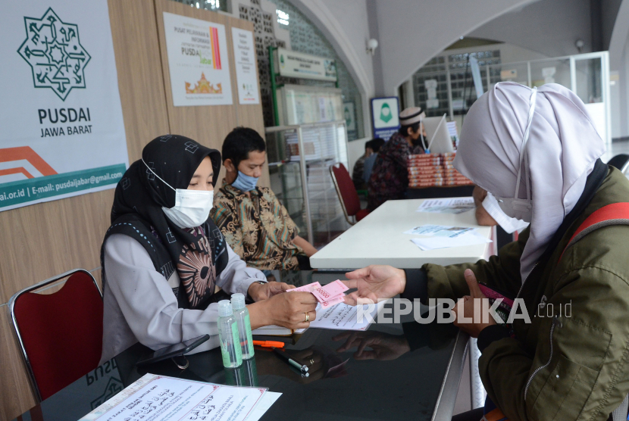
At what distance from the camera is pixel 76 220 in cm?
254

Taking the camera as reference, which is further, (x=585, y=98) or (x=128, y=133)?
(x=585, y=98)

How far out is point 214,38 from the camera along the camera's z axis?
3.74 m

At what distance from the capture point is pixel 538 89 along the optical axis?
1.15 metres

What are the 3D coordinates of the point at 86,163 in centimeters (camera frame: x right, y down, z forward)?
(-121, -25, 260)

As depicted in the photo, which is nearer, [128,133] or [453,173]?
[128,133]

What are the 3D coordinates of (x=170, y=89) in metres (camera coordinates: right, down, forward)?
(-0.96, -0.80, 3.24)

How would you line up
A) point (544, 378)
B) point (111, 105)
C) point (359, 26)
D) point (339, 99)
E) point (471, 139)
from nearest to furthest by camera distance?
point (544, 378), point (471, 139), point (111, 105), point (339, 99), point (359, 26)

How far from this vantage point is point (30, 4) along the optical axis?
2.33 meters

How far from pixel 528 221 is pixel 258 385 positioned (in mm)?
781

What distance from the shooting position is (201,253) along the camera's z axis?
163 cm

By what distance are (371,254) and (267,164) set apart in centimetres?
261

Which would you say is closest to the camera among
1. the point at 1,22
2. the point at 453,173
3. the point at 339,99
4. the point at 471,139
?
the point at 471,139

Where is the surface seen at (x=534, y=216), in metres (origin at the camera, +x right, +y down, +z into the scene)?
(0.48, 0.01, 1.08)

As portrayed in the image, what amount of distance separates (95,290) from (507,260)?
140 centimetres

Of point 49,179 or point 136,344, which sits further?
point 49,179

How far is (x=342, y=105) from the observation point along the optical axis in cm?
781

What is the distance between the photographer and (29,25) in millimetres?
2322

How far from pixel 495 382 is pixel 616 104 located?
14469 mm

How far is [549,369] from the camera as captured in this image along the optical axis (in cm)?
91

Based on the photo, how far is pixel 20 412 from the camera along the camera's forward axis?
7.31 ft

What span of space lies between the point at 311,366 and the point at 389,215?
1.81 meters

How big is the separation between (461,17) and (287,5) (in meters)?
3.85
